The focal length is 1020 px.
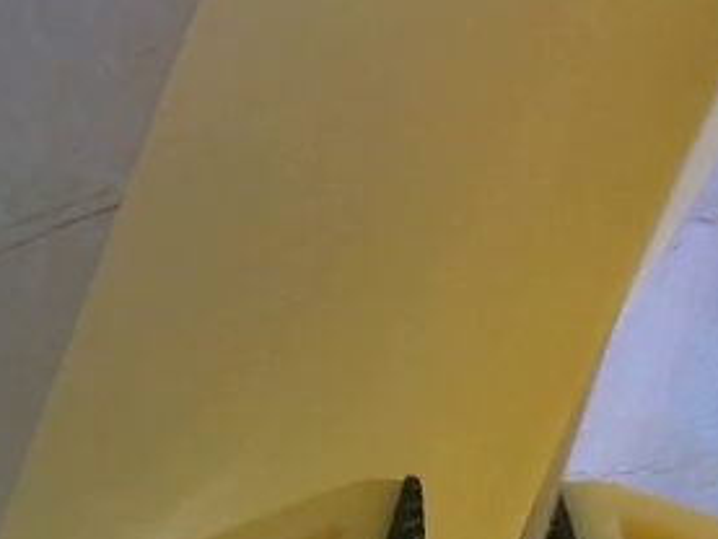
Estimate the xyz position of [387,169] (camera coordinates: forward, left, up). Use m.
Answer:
(0.100, -0.003, 0.010)

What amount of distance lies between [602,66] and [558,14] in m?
0.015

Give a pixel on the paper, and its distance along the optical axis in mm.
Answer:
[514,40], 105 mm

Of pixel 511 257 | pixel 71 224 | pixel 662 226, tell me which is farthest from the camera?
pixel 662 226

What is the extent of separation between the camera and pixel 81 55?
2.74 inches

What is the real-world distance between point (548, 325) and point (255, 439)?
54 millimetres

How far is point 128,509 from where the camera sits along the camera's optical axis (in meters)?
0.098

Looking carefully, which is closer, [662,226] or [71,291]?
[71,291]

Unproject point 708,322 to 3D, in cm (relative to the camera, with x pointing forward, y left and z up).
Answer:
(20.2, -7.1, -1.1)

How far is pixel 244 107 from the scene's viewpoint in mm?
83

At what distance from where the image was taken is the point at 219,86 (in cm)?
7.9

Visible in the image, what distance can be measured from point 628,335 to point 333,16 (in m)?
0.105

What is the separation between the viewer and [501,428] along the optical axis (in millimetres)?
150

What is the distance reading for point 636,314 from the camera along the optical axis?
16.9 cm

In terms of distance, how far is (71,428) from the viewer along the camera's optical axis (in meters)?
0.087

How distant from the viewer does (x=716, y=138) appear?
6.26 inches

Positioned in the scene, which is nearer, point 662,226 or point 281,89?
point 281,89
